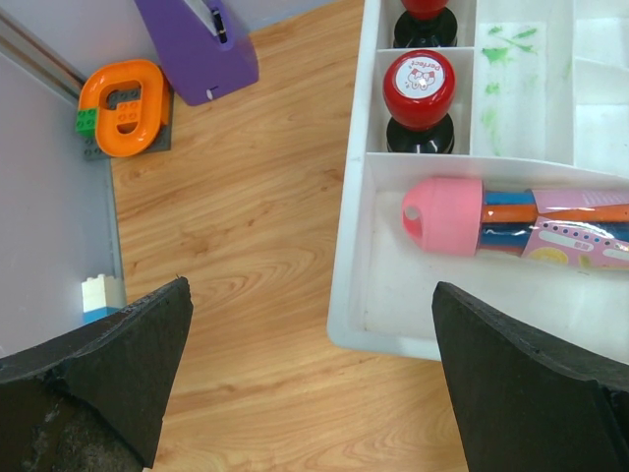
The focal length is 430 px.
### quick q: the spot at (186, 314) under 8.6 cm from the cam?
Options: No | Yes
No

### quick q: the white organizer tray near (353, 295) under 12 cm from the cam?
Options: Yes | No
No

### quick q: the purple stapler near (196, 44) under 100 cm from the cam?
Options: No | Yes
Yes

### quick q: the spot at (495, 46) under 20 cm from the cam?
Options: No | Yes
No

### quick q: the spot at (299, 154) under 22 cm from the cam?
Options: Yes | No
No

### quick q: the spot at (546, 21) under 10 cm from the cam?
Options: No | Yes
No

